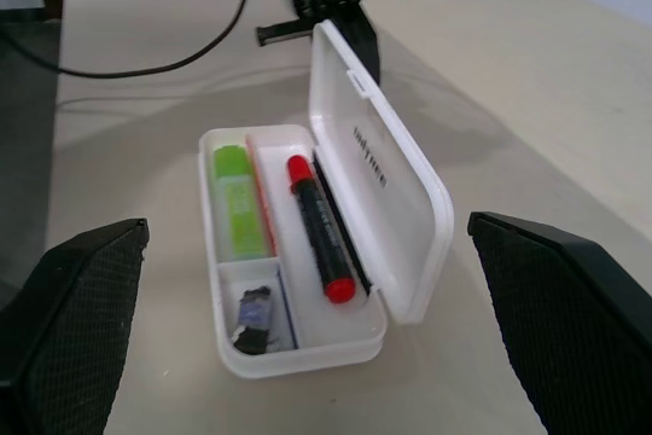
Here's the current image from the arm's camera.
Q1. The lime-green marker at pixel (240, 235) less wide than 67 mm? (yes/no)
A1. yes

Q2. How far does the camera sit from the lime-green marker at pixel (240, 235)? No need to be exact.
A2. about 289 mm

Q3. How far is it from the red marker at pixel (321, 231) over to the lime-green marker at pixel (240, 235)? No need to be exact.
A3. about 49 mm

